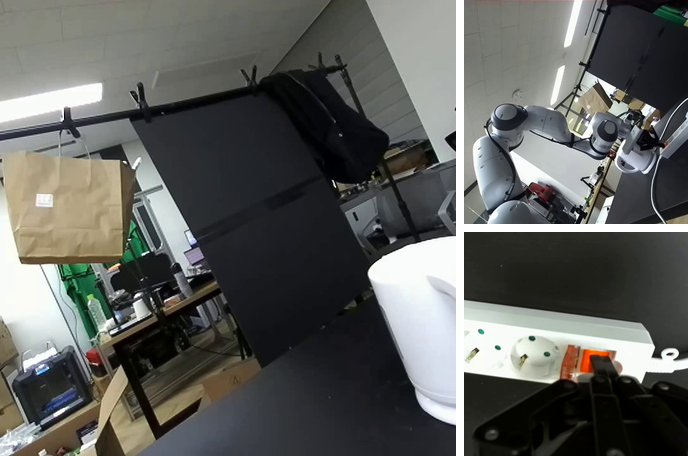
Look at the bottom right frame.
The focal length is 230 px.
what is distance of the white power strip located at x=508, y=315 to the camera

About 17.7 cm.

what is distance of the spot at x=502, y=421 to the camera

About 9.0 cm.

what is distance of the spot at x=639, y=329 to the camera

About 18.8 cm.

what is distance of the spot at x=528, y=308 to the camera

About 19.4 cm.

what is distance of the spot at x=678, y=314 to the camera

About 19.7 cm.

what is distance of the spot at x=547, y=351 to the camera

About 18.9 cm.

